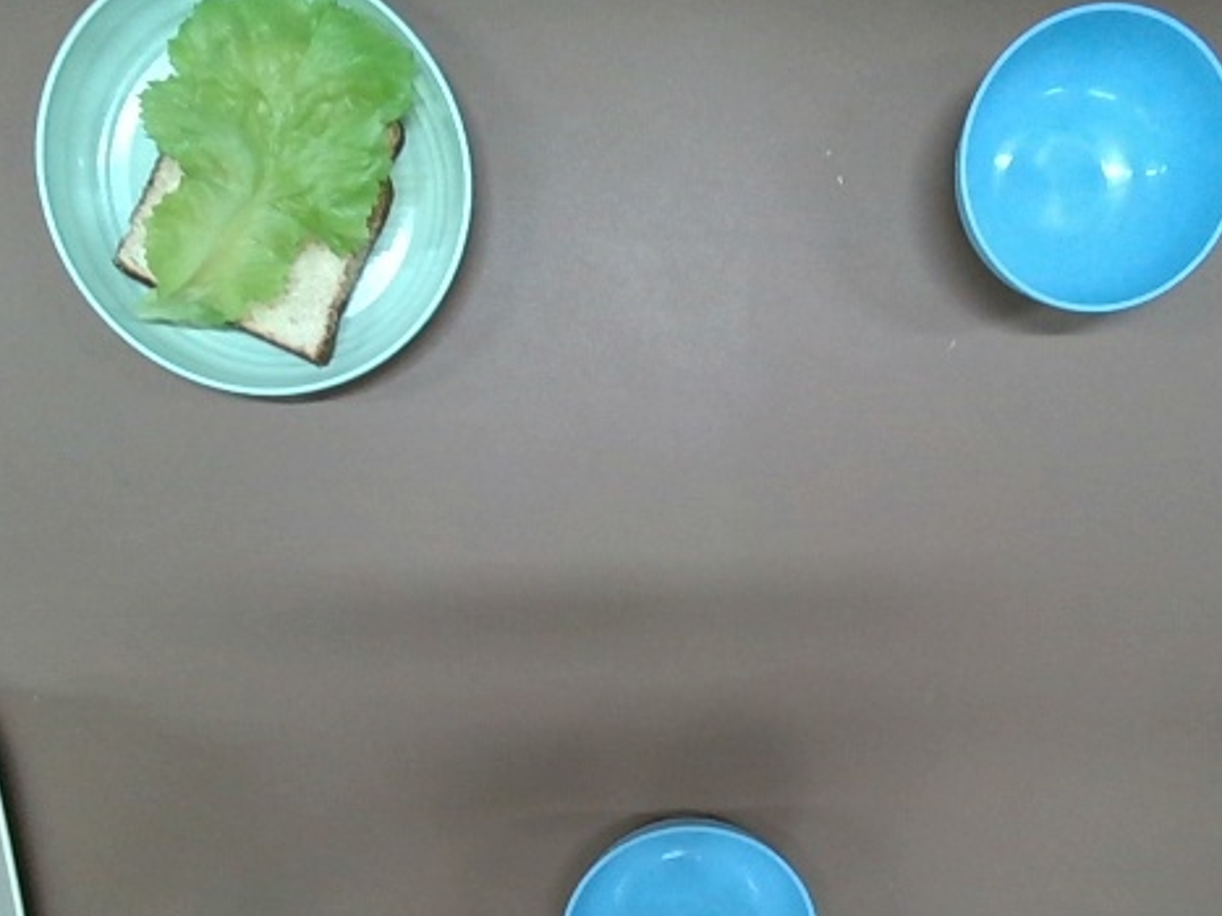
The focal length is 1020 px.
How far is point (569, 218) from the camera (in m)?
0.507
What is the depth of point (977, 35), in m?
0.501
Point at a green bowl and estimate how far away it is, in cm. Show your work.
Pixel: (95, 155)
Endpoints: (37, 181), (472, 181)
Size in pixels = 472 - 37 = 435 px
Physical size ≈ 20.2 cm
Distance = focal length × physical size / size in pixels = 1020 × 20.2 / 435 = 47.4 cm
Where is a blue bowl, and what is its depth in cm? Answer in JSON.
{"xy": [1100, 150], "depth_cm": 50.9}
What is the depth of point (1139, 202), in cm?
50.9
